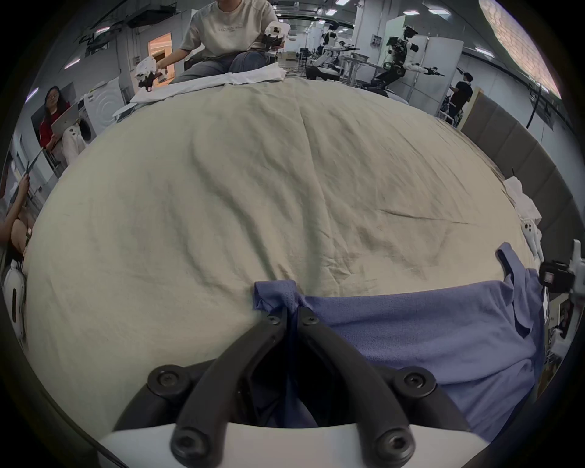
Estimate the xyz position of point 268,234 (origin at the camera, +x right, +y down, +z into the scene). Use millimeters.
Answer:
(-18, 0, 126)

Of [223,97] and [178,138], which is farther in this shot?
[223,97]

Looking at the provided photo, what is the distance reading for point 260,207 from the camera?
0.138 meters

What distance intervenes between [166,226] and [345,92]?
0.636 m

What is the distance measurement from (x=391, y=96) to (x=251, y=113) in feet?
8.321

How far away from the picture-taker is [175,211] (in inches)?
5.14

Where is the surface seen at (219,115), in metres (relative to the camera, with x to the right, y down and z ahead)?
(-0.134, -0.218, 0.248)

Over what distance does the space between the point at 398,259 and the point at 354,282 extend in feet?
0.165

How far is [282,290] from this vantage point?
0.324ft

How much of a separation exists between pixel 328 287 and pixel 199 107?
44.4cm

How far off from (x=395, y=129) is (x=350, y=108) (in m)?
0.118

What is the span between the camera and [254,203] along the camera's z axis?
14.0 cm

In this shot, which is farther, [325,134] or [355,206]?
[325,134]

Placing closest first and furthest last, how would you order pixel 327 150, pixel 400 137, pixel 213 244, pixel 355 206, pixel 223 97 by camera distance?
pixel 213 244 < pixel 355 206 < pixel 327 150 < pixel 400 137 < pixel 223 97

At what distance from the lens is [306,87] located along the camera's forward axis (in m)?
0.412

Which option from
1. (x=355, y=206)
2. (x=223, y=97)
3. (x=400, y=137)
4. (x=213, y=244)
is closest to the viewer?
(x=213, y=244)

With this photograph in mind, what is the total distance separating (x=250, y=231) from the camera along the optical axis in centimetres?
12.6

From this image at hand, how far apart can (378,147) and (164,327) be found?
1.055 ft

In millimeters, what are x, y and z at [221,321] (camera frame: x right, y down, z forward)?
(-43, 53, 91)

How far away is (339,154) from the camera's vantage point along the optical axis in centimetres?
19.1

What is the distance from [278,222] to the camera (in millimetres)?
133

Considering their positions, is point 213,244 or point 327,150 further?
point 327,150

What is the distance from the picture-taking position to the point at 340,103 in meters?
0.332
